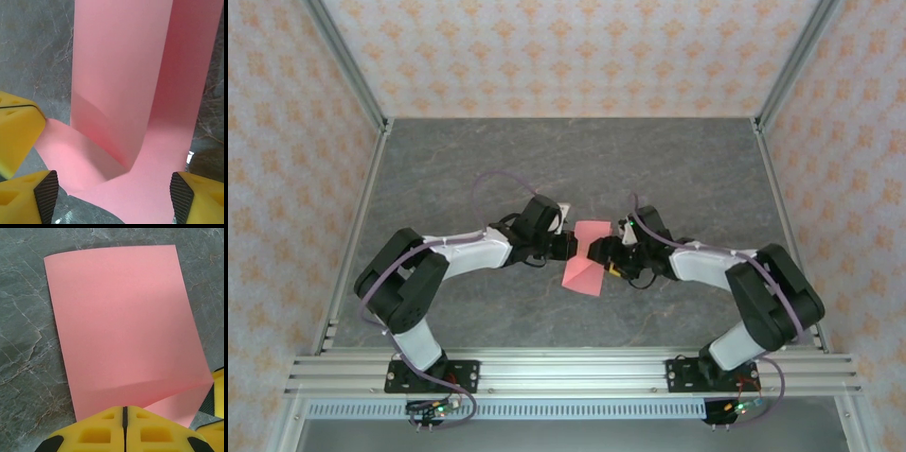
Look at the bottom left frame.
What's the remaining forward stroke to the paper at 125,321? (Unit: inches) About 2.5 inches, forward only.
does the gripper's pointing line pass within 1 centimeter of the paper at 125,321 no
